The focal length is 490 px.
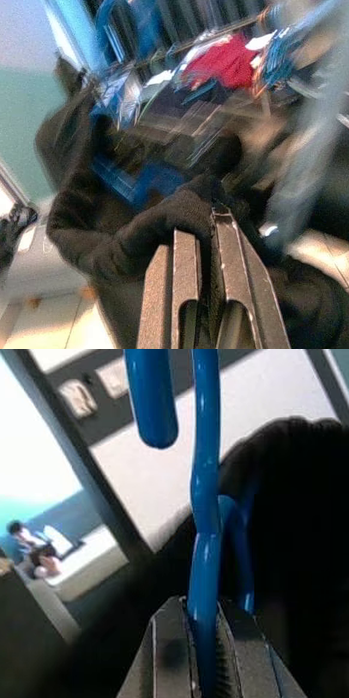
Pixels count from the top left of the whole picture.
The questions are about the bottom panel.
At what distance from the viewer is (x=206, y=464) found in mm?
105

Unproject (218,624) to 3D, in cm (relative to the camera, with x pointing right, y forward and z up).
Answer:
(0.8, 9.2, -1.9)

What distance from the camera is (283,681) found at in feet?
0.25

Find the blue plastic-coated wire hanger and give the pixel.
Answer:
(198, 505)

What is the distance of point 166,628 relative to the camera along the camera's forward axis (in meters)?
0.09

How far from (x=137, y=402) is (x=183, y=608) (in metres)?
0.04

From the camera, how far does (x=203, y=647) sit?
91mm

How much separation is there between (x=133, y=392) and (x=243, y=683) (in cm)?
5.5

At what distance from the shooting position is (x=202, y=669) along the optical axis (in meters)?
0.09

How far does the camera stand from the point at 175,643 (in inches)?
3.28

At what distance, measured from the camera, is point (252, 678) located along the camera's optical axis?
77 millimetres

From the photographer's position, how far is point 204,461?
0.344 ft

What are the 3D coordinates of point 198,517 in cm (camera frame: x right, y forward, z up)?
(0.5, 10.7, 0.1)
